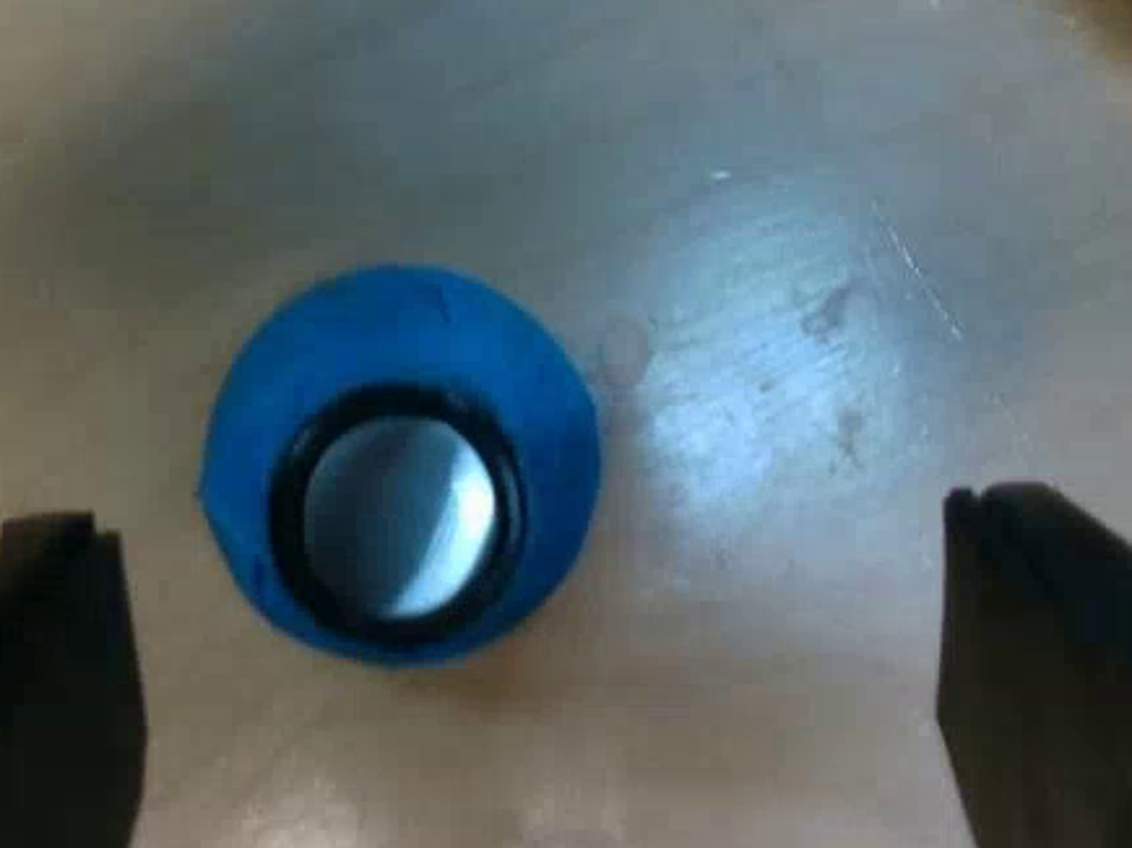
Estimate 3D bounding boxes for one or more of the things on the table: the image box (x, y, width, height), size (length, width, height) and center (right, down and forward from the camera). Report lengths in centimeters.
- blue round tamper: [198, 268, 403, 395]; [4.9, 4.3, 7.1]; [-1.8, 0.3, 17.8] cm

